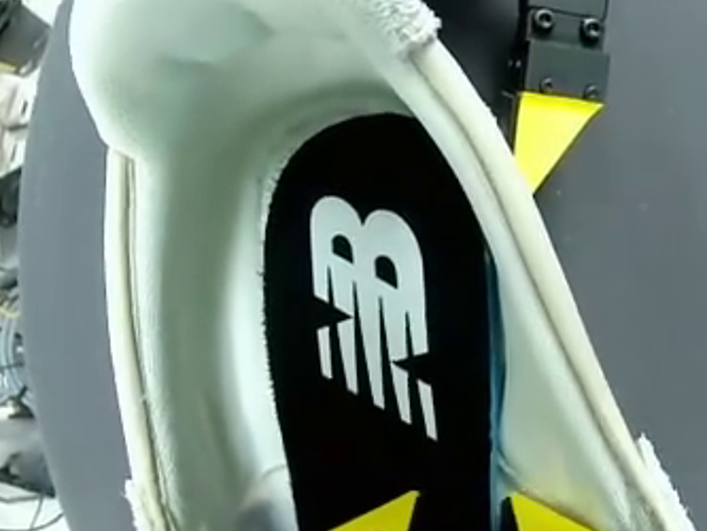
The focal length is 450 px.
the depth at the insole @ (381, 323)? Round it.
12 cm
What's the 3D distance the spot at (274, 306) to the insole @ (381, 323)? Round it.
3 cm
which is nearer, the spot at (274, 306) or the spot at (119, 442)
The spot at (274, 306)
